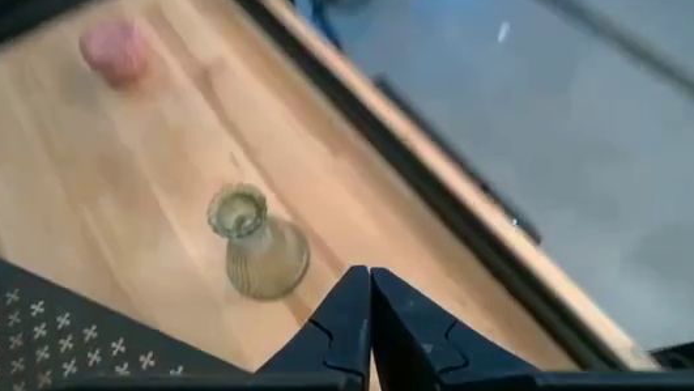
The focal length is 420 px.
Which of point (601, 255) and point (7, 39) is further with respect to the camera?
point (601, 255)

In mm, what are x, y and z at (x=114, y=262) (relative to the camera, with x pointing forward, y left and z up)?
(348, 195, -56)

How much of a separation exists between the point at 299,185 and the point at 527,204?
100.9cm

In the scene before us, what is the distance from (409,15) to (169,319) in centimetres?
153.8

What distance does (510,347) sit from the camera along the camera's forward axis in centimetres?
29.4

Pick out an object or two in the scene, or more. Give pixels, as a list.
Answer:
- clear-greenish candle stick holder (256, 245)

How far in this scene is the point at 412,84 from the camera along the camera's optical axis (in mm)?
1447

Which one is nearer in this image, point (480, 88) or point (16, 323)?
point (16, 323)

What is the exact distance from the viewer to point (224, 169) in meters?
0.379

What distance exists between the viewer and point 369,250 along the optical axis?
1.097 feet

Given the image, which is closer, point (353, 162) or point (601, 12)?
point (353, 162)

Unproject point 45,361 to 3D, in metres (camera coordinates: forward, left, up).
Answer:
(0.178, 0.133, -0.073)

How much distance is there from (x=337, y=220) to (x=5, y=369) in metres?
0.229

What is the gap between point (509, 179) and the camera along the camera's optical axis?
125.2 cm

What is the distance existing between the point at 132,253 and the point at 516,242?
308mm

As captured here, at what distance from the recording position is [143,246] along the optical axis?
35.2 centimetres

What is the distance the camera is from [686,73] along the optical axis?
1.408m

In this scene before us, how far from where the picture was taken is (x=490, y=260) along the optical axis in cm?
32.1
